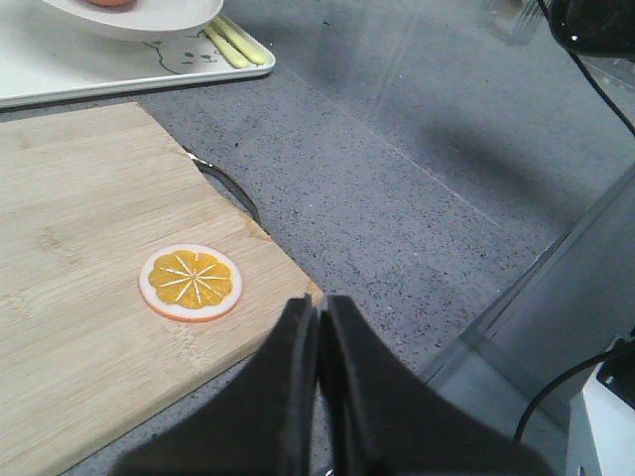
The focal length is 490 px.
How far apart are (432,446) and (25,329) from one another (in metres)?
0.244

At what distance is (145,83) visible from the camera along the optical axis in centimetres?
44.3

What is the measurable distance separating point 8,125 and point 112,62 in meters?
0.151

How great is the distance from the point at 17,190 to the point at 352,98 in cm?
36.6

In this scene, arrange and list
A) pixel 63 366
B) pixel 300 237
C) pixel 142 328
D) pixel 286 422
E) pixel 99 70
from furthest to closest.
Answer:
pixel 99 70
pixel 300 237
pixel 142 328
pixel 63 366
pixel 286 422

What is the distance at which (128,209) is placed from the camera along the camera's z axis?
317 mm

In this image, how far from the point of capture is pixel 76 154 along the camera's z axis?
1.125 ft

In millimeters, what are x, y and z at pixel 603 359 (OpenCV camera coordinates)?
(281, 141, 482)

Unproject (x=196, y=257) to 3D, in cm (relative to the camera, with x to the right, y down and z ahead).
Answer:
(-7.5, 2.6, 30.1)

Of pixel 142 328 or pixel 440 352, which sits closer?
pixel 142 328

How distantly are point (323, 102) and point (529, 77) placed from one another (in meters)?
0.431

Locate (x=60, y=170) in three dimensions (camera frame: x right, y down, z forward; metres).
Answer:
(-0.173, -0.031, 0.328)

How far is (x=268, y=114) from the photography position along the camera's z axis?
486 mm

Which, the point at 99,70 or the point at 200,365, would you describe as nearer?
the point at 200,365

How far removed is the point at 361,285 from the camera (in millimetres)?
345

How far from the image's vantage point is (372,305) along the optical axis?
0.334 m

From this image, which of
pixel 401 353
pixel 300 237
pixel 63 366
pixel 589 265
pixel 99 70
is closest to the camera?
pixel 63 366

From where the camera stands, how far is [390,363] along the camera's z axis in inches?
3.42

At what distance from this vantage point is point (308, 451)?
87 mm

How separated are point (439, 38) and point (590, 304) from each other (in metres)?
0.661

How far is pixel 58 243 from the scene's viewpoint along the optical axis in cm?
28.5

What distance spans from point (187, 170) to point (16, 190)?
0.108m

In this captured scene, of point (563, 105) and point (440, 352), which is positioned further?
point (563, 105)
